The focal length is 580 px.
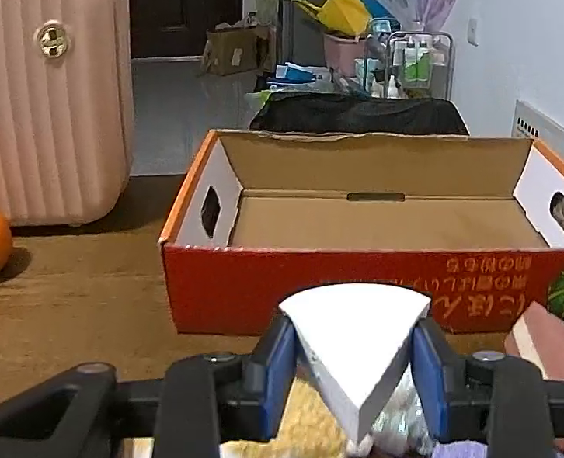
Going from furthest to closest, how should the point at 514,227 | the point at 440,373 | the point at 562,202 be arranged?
1. the point at 514,227
2. the point at 562,202
3. the point at 440,373

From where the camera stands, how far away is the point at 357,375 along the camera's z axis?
12.9 centimetres

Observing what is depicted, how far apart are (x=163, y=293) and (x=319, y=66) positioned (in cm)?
271.9

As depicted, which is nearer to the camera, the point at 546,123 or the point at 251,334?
the point at 251,334

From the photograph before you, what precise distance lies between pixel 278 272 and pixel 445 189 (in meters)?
0.28

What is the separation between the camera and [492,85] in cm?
170.0

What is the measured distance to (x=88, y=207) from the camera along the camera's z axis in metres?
0.50

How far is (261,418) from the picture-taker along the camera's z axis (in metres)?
0.10

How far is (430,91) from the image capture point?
82.65 inches

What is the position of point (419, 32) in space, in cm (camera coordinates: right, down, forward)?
(52.8, -77.2, 214.6)

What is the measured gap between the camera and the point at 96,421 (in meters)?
0.08

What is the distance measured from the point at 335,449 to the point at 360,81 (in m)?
2.37

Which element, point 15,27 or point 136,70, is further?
point 136,70

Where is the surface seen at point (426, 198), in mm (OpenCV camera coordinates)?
(146, -31, 580)

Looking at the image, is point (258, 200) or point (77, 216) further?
point (258, 200)

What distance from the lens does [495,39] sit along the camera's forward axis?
65.03 inches

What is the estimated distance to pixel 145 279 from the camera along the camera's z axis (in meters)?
0.45

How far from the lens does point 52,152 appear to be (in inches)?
18.69

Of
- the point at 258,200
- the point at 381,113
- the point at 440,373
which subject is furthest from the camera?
the point at 381,113

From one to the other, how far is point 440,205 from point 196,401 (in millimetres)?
511

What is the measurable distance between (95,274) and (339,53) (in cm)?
241.6

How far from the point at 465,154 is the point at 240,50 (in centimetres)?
382.0

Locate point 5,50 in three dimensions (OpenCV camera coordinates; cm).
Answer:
(-23.3, -14.1, 42.7)
